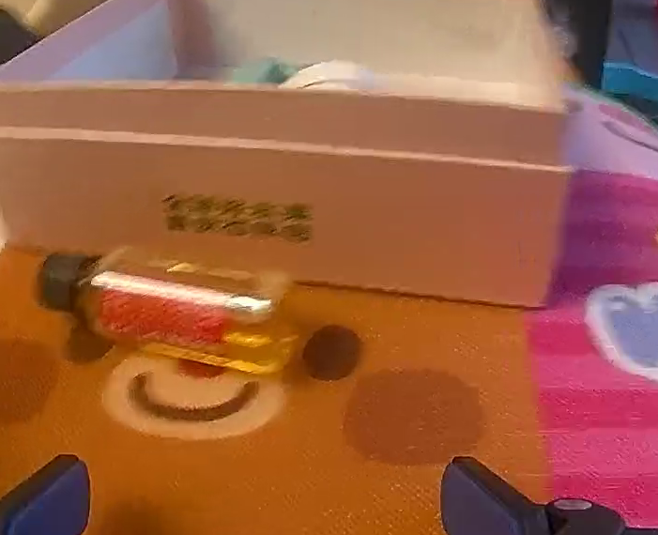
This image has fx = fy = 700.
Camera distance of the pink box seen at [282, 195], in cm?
22.1cm
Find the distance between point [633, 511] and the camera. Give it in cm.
16.0cm
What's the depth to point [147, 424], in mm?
187mm
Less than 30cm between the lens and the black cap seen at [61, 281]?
yes
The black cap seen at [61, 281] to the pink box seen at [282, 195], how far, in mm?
74mm
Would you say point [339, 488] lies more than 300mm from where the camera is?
no
